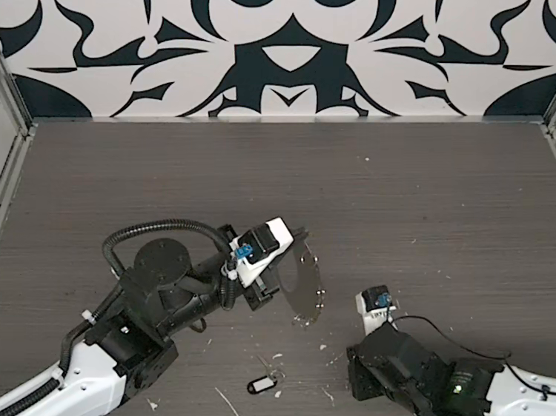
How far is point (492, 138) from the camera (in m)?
1.247
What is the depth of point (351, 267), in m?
1.016
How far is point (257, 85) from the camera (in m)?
1.226
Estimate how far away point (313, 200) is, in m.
1.117
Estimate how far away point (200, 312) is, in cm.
63.0
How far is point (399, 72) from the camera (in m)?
1.198
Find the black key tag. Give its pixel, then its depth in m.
(259, 384), 0.875 m
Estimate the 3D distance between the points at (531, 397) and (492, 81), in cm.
82.1
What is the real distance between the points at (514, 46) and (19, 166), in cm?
106.5
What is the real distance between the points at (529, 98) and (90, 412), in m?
1.114
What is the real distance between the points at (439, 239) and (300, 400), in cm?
40.0
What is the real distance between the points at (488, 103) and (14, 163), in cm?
106.4
